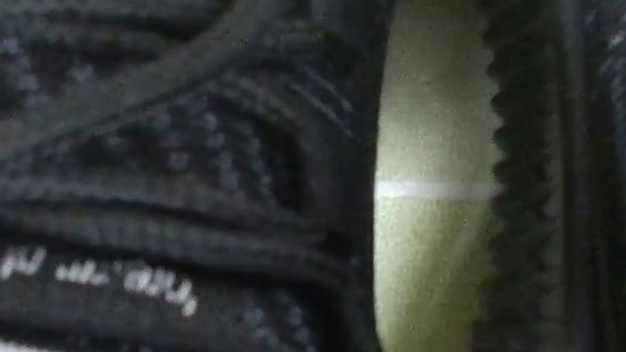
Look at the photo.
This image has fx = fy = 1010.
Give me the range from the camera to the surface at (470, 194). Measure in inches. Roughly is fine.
Roughly 8 in.
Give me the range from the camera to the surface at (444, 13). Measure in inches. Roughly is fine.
Roughly 7 in.
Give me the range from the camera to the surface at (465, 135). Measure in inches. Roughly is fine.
Roughly 8 in.
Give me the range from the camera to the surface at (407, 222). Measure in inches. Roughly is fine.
Roughly 7 in.
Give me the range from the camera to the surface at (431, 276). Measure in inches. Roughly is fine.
Roughly 8 in.
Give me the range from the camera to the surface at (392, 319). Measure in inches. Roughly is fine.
Roughly 8 in.
